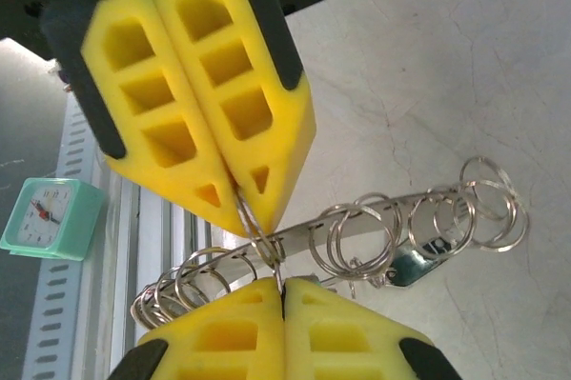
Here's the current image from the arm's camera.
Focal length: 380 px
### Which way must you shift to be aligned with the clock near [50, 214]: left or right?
left

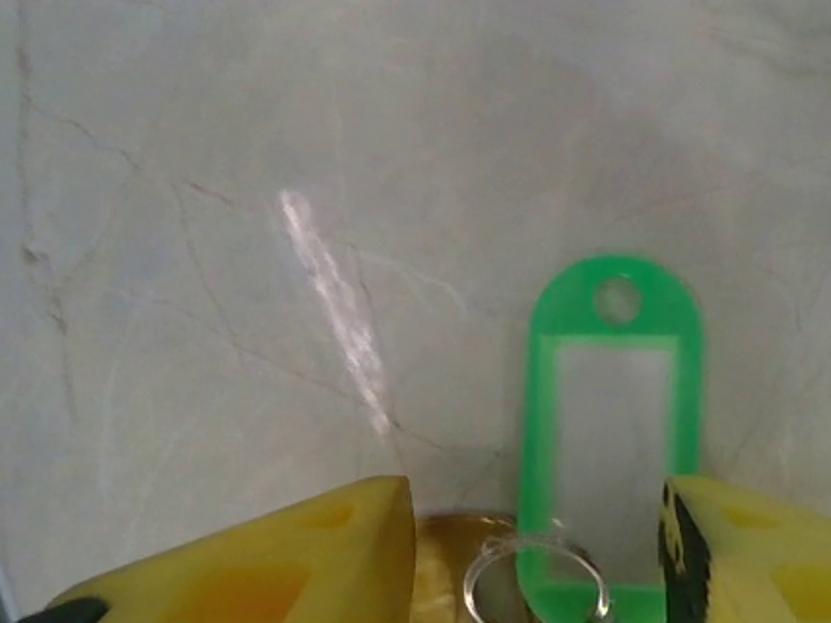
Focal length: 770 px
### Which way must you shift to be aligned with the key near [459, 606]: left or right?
left

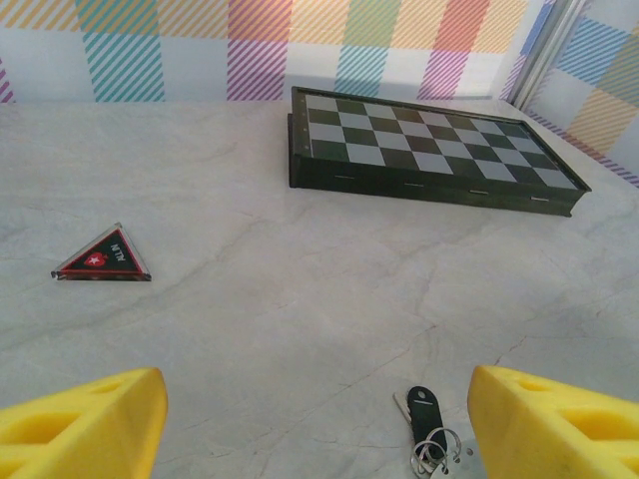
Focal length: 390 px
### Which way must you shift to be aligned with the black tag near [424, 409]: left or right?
right

